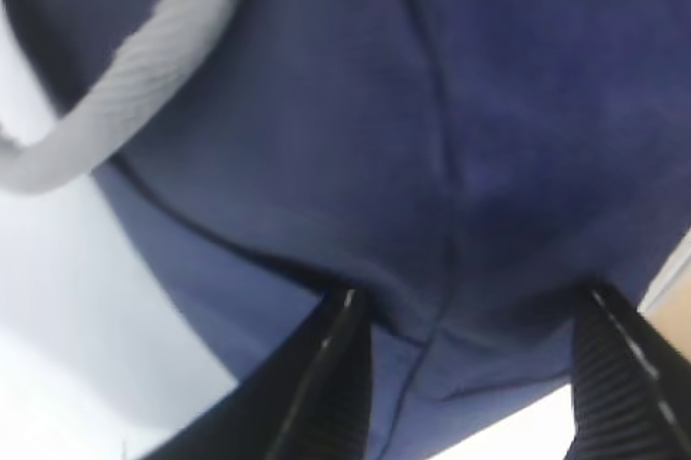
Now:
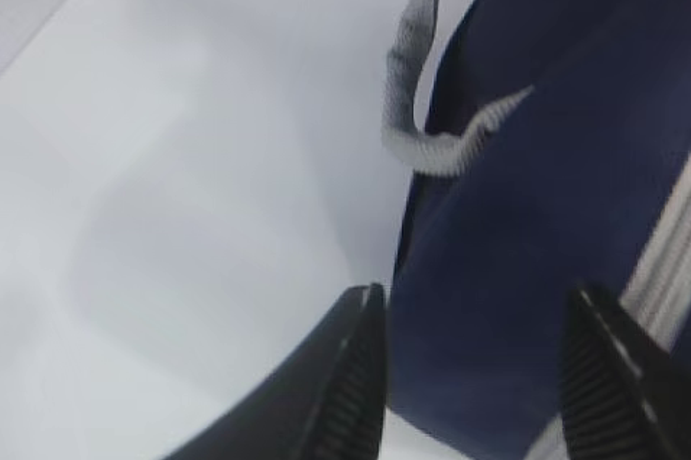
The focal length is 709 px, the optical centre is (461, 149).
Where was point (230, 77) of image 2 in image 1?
out of view
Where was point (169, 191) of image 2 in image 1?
out of view
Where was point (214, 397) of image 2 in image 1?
out of view
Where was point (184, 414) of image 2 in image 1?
out of view
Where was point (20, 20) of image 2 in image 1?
out of view
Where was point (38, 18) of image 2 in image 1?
out of view
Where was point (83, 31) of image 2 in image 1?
out of view
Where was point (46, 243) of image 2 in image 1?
out of view
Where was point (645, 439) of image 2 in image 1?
on the gripper
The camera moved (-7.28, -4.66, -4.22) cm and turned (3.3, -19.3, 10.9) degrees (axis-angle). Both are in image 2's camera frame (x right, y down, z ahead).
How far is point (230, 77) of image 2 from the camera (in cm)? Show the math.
In image 1: out of view, so can't triangulate
Depth ≈ 40.6 cm
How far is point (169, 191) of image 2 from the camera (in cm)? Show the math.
In image 1: out of view, so can't triangulate
Depth ≈ 38.1 cm
